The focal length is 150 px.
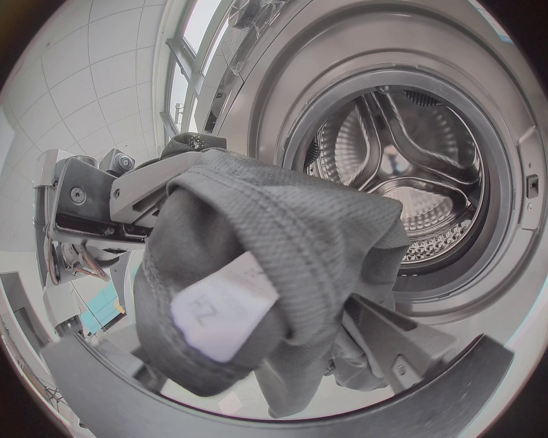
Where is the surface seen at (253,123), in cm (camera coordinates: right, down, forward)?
(-3.3, -15.1, 20.7)

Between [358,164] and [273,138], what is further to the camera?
[358,164]

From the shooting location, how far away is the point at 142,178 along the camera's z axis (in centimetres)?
6.5

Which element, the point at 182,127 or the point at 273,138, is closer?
the point at 273,138

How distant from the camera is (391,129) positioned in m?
0.272

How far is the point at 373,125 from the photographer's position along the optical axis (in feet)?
0.983

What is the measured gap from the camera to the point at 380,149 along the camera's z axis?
31.7cm

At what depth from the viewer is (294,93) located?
0.147m

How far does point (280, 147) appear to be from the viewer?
20.7 cm

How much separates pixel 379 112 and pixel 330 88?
0.953 feet

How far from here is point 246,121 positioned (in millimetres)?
213

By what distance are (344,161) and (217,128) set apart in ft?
1.212

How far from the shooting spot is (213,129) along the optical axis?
0.909 ft

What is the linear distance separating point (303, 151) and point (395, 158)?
0.970 ft

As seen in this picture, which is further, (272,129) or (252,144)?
(252,144)

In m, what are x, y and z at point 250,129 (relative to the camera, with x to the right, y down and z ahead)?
(-0.038, -0.146, 0.217)

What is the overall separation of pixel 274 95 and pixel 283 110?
2.5 centimetres
